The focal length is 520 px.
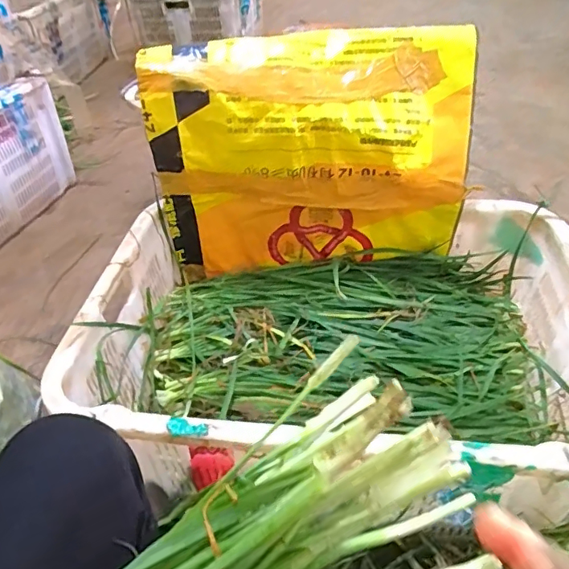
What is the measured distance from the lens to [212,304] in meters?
0.94

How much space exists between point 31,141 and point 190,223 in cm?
88.5

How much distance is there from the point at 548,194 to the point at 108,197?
4.609 feet

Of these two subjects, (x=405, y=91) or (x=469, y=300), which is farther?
(x=469, y=300)

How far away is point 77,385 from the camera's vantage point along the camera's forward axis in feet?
2.18

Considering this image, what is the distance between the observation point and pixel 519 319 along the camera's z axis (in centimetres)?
88.6

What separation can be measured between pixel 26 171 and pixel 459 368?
1381mm

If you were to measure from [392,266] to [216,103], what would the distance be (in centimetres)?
40.7

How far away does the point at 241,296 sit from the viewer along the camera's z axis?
3.061 feet

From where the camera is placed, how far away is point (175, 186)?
866mm

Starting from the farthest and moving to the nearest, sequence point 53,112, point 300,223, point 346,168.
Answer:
point 53,112, point 300,223, point 346,168

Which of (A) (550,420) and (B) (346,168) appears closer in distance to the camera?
(A) (550,420)

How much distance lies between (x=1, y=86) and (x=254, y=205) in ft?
3.11

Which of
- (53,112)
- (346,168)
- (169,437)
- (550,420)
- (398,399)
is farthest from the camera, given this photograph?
(53,112)

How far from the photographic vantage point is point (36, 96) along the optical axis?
5.067 ft

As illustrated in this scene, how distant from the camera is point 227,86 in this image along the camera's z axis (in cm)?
76.7

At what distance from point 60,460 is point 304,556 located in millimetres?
316

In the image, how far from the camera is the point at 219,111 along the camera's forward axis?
77.6 centimetres

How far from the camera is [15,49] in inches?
56.09

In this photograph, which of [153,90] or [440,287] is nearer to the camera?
[153,90]

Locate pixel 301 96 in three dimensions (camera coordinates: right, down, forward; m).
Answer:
(0.026, -0.280, 0.770)

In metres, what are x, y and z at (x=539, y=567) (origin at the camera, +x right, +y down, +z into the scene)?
(0.101, 0.113, 0.206)

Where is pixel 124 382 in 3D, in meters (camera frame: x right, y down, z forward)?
(-0.243, 0.150, 0.789)
